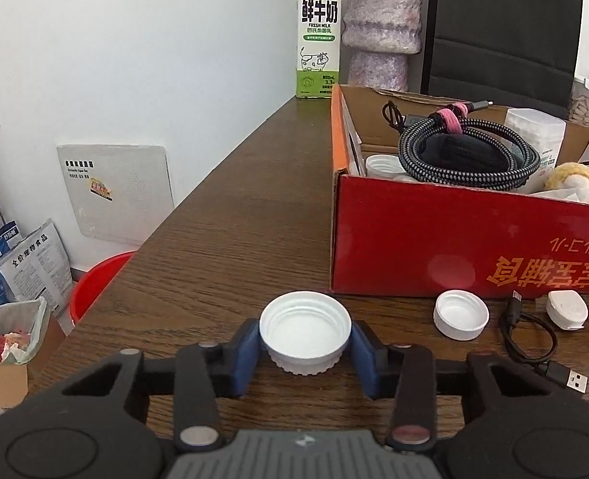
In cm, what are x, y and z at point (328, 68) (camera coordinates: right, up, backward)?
(5.6, 29.2, -57.0)

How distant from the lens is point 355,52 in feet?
1.793

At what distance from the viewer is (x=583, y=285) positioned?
0.176 meters

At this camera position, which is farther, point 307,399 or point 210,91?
point 210,91

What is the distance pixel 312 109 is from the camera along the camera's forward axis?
0.532 m

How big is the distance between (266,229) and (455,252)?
13.3 cm

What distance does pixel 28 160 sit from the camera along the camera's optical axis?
3.281 ft

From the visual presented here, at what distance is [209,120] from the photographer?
78.3 centimetres

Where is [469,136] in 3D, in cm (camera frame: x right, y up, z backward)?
(12.0, 7.2, -22.4)

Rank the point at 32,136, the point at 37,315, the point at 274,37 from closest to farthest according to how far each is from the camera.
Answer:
1. the point at 274,37
2. the point at 37,315
3. the point at 32,136

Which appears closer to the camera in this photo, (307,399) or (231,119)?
(307,399)

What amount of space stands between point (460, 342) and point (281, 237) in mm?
134

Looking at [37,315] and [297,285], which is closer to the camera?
[297,285]

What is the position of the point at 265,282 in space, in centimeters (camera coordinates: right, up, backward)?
(-1.7, -2.5, -21.0)

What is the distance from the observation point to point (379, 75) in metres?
0.543

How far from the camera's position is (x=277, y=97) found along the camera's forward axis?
715mm

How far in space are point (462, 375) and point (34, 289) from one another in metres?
1.358

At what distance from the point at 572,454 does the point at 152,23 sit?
35.57 inches

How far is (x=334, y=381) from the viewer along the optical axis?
0.506 feet

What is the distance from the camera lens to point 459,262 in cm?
17.4

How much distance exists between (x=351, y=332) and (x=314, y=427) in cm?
4.4

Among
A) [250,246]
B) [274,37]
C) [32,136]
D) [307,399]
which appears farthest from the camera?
[32,136]

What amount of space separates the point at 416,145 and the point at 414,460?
0.200 m
